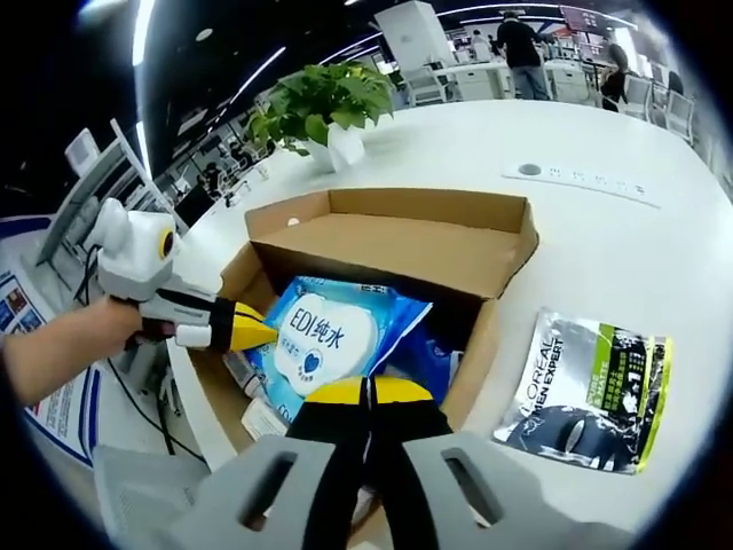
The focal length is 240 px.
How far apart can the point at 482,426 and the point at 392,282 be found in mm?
128

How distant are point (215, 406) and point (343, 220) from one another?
0.888 feet

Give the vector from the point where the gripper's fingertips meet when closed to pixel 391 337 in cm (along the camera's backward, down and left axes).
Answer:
(0.0, -1.9, -0.2)

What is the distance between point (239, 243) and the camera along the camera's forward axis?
1.825 ft

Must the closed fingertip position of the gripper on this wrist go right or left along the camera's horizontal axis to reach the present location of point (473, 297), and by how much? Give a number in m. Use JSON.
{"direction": "right", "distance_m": 0.045}

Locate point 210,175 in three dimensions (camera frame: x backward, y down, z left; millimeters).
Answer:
(-4355, -2180, 3595)

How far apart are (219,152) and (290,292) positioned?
6.637 metres

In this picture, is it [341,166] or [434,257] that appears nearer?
[434,257]

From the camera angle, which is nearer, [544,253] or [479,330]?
[479,330]

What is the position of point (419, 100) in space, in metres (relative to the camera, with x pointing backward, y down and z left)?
(-2.515, -2.225, -0.683)

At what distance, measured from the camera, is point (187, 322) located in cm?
14.8

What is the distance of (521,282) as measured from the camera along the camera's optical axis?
0.196 meters

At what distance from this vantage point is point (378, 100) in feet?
1.468

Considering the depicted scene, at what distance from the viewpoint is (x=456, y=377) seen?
98mm

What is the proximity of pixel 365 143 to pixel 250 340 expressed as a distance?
684mm

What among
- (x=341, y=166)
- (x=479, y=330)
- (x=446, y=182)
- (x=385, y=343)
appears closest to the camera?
(x=479, y=330)

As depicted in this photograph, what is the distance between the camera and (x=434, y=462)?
0.153 ft

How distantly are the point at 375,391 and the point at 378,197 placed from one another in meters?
0.275

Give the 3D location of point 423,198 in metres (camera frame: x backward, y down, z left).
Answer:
(-0.280, -0.088, -0.068)

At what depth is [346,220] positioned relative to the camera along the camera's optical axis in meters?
0.324

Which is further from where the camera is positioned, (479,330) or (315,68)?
(315,68)

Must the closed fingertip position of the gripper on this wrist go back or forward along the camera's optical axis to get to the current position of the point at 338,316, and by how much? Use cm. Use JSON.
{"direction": "forward", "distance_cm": 3.9}

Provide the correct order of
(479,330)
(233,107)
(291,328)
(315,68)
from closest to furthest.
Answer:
(479,330), (291,328), (315,68), (233,107)

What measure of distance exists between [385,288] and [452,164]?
347 millimetres

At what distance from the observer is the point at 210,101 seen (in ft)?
12.112

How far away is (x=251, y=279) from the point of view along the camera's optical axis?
0.975ft

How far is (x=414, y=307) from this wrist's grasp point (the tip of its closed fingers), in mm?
38
